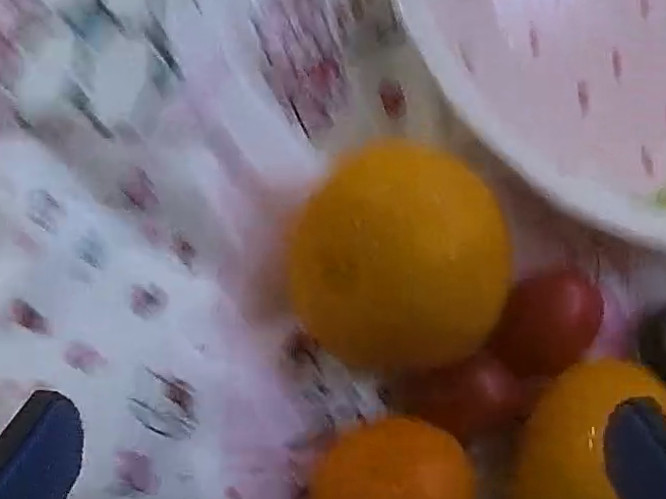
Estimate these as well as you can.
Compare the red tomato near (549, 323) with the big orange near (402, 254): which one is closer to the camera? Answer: the big orange
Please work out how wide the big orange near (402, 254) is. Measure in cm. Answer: 5.9 cm
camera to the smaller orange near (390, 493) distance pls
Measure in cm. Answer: 14.7 cm
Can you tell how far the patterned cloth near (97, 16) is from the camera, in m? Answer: 0.174 m
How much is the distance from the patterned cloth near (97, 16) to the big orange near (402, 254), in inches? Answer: 4.6 in
